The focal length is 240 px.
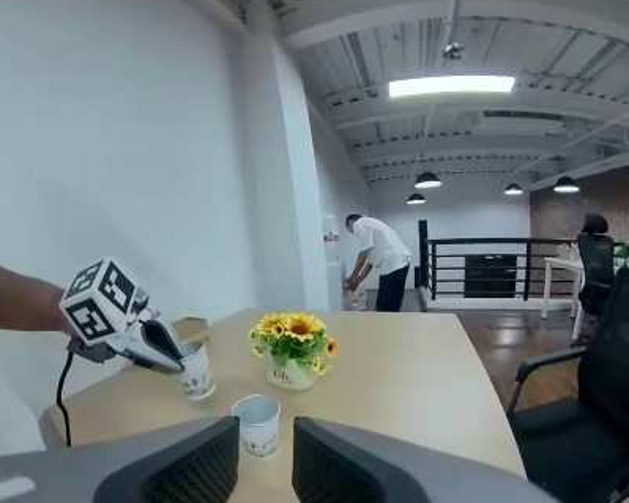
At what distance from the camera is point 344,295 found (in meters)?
2.430

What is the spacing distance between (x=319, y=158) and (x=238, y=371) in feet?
9.419

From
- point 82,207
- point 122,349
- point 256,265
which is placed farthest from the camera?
point 256,265

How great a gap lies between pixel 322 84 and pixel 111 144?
2862 millimetres

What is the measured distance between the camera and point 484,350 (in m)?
2.042

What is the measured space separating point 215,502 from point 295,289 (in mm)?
1394

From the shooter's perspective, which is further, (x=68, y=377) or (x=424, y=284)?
(x=424, y=284)

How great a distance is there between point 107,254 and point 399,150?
5.229 m

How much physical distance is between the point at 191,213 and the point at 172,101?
20.85 inches

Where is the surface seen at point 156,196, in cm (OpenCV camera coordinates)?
(-58.5, -23.6, 79.6)

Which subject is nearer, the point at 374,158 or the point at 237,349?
the point at 237,349

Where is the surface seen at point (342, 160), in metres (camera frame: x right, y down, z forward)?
(0.507, -1.572, 4.174)

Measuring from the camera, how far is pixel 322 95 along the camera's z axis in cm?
305.2

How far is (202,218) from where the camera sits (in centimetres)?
102.0

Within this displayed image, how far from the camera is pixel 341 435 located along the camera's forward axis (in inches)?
3.06

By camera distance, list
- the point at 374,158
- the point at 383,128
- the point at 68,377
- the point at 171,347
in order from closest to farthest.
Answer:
the point at 171,347 < the point at 68,377 < the point at 383,128 < the point at 374,158

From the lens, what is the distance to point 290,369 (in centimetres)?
46.8

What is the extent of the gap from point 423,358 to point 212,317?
0.870 m

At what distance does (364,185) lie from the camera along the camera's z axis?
229.77 inches

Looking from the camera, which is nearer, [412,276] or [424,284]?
[424,284]

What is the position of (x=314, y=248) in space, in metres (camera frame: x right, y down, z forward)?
(0.001, -0.023, 1.658)

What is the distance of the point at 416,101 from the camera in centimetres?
301.1

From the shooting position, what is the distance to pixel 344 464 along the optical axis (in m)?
0.061
